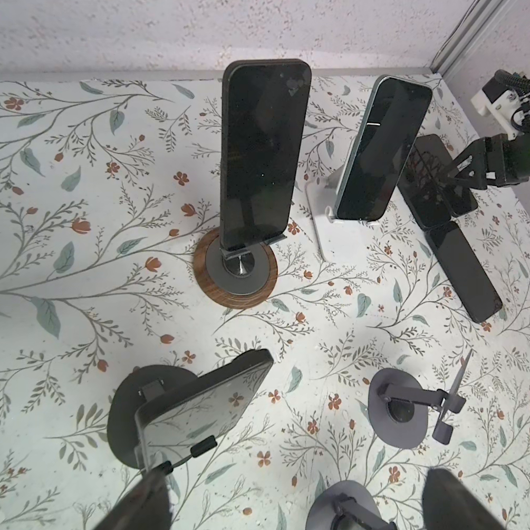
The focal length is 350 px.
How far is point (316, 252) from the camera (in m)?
0.45
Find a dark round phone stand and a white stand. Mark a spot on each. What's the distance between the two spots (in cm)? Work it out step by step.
Dark round phone stand: pixel (123, 434), depth ≈ 29.8 cm
White stand: pixel (344, 237), depth ≈ 46.4 cm
Gap in the image plane ≈ 27.1 cm
Depth gap = 46.4 − 29.8 = 16.6 cm
Straight-line distance = √(gap in the image plane² + depth gap²) = √(27.1² + 16.6²) = 31.8 cm
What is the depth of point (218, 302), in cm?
37.3
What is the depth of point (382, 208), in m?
0.43
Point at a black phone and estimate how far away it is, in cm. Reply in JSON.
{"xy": [450, 246], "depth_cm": 54.0}
